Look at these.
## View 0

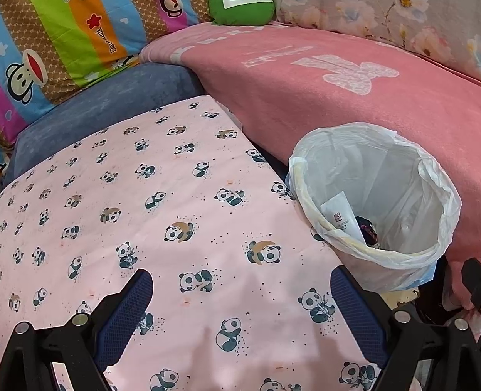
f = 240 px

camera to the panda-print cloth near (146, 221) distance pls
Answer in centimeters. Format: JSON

{"answer_cm": 28.8}

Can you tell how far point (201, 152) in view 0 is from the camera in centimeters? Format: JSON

{"answer_cm": 37.1}

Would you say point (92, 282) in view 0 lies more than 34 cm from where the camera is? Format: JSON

{"answer": false}

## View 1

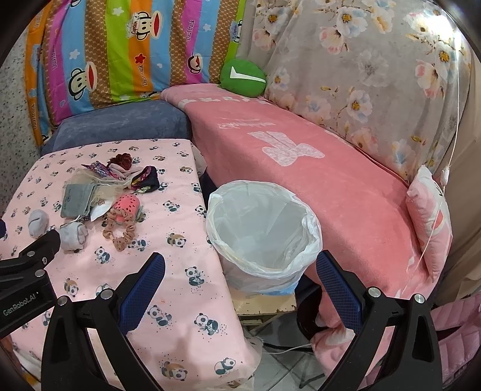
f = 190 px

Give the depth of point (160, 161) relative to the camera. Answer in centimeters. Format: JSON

{"answer_cm": 49.2}

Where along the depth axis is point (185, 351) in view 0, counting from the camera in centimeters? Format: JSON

{"answer_cm": 18.0}

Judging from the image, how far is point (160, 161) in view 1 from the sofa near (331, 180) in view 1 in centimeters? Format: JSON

{"answer_cm": 52.0}

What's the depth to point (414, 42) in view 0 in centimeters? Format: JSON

{"answer_cm": 60.7}

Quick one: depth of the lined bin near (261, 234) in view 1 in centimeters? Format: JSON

{"answer_cm": 56.6}

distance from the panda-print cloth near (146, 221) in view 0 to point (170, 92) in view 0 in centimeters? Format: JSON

{"answer_cm": 61.3}

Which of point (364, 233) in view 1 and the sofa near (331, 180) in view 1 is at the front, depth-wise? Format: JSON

{"answer": "point (364, 233) in view 1"}

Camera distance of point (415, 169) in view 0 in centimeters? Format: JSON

{"answer_cm": 31.2}

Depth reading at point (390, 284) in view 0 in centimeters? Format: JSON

{"answer_cm": 25.5}

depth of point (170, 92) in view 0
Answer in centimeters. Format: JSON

{"answer_cm": 74.4}

